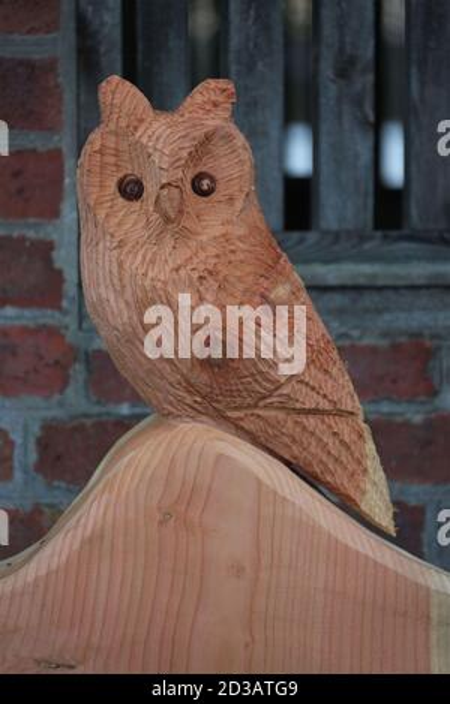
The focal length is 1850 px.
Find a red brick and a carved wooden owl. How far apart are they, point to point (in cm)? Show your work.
Red brick: at (77, 448), depth ≈ 258.2 cm
Carved wooden owl: at (222, 261), depth ≈ 164.8 cm
Difference across the image ≈ 29.7 cm
Depth difference = 258.2 − 164.8 = 93.4 cm
Straight-line distance = √(difference across the image² + depth difference²) = √(29.7² + 93.4²) = 98.0 cm
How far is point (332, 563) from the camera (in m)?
1.513
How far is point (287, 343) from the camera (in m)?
1.693
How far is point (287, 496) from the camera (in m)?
1.510
